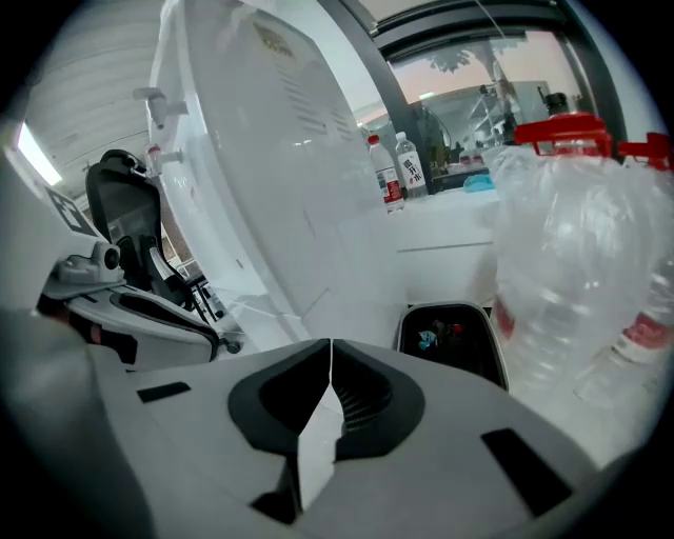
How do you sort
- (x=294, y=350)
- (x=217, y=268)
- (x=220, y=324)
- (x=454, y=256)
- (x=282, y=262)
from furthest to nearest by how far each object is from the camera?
(x=220, y=324) → (x=454, y=256) → (x=217, y=268) → (x=282, y=262) → (x=294, y=350)

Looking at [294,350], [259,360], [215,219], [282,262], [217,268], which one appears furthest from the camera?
[217,268]

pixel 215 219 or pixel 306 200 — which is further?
pixel 215 219

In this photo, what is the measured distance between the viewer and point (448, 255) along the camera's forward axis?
351 mm

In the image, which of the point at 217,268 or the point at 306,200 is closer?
the point at 306,200

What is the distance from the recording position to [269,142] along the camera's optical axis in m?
0.101

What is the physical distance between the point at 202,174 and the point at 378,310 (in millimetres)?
303

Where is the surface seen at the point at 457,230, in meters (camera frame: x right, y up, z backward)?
(0.291, 0.081, -0.317)

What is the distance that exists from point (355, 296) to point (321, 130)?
0.204 metres

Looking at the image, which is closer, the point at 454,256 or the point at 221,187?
the point at 221,187

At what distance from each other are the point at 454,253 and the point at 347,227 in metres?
0.325

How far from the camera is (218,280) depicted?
0.270 meters

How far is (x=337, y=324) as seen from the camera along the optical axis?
152mm

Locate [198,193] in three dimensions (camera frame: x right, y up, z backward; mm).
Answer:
(-195, 102, -175)

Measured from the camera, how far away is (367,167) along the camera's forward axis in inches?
10.03

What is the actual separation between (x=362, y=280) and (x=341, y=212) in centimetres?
8.9

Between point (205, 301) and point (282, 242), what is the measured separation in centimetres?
153.2

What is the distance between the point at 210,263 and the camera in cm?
26.2

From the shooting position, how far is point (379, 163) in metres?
0.386

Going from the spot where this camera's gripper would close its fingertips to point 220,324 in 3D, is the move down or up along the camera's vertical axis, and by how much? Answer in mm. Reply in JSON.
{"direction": "down", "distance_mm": 426}

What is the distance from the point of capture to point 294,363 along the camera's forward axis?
7.4 centimetres

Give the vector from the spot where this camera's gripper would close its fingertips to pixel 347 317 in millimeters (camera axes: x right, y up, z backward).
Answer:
(20, -4, -59)

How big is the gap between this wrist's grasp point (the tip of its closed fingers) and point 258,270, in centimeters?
6.9

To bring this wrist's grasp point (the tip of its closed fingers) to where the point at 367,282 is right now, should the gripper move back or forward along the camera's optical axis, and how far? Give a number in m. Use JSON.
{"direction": "forward", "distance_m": 0.104}

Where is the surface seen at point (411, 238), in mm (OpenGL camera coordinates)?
(204, 69, -396)

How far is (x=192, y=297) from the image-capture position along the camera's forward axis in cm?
65.0

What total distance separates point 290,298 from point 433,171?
2.179 ft
